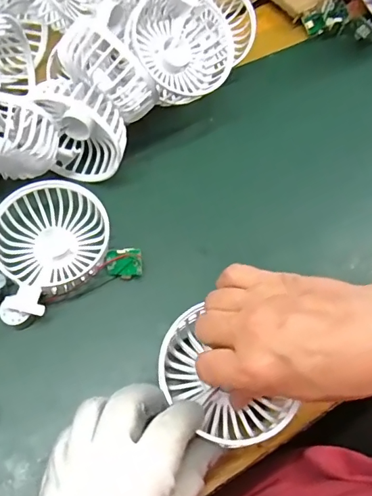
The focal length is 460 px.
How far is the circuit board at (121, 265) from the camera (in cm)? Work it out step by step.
Edge pixels: (105, 266), (142, 266)
Physical size ~ 2.9 cm
Size in the image = 142 - 105 = 37 px
Distance = focal length * physical size / size in the image = 460 * 2.9 / 37 = 36.1 cm
